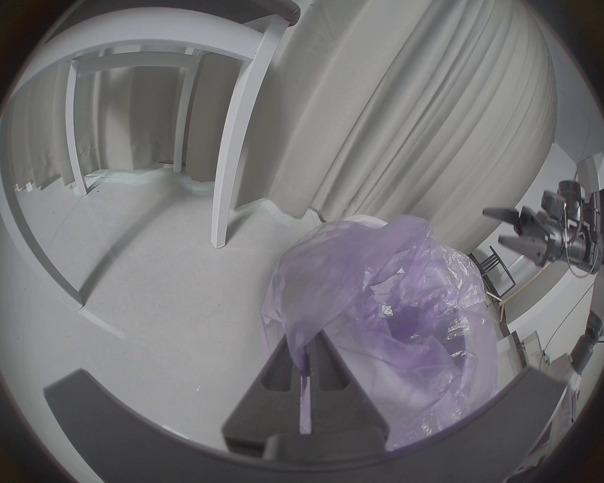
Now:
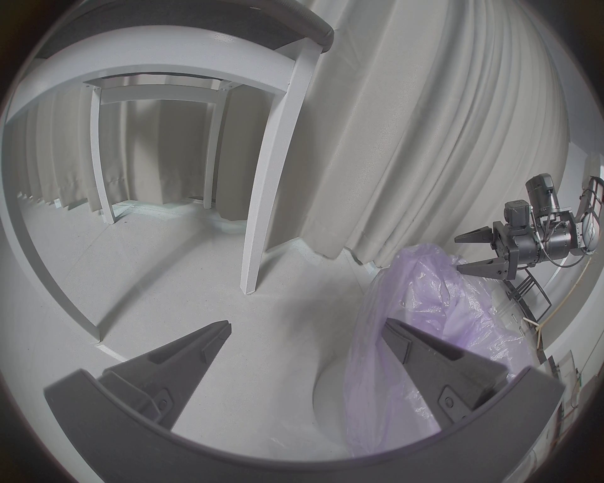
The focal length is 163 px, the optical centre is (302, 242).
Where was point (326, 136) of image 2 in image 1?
[294, 100]
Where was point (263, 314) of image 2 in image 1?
[233, 265]
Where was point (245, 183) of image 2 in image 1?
[215, 145]
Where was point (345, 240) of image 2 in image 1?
[311, 199]
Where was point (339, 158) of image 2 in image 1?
[307, 122]
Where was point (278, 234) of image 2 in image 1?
[247, 194]
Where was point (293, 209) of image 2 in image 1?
[260, 169]
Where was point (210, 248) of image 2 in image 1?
[181, 209]
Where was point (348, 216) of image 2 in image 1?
[313, 176]
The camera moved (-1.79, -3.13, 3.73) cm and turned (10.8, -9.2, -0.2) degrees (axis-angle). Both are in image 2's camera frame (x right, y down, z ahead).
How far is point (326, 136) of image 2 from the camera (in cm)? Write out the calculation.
In image 1: (294, 100)
Lens distortion: too large to triangulate
Depth ~ 33.7 cm
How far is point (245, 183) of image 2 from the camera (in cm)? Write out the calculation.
In image 1: (215, 145)
Lens distortion: too large to triangulate
Depth ~ 42.9 cm
